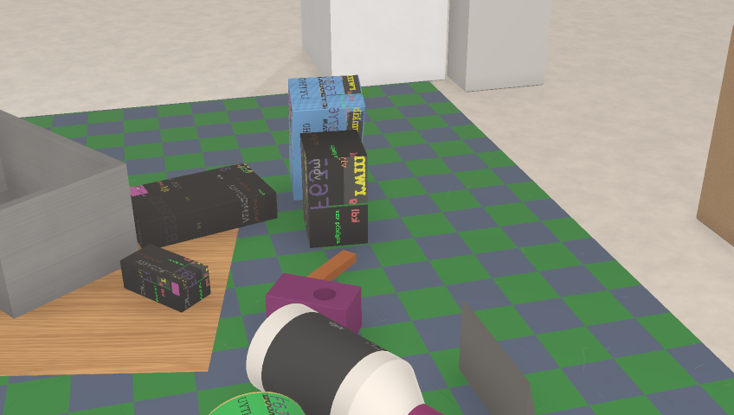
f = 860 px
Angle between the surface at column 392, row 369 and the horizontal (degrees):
37 deg
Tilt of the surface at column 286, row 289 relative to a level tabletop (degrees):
0 deg
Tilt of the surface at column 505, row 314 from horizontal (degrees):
0 deg
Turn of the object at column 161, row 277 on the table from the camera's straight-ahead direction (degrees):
56 deg
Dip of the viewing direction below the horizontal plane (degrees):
27 deg
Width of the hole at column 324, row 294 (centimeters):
1.6 centimetres
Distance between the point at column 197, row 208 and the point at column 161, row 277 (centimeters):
11.3 centimetres
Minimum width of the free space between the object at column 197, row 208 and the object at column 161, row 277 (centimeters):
3.6 centimetres
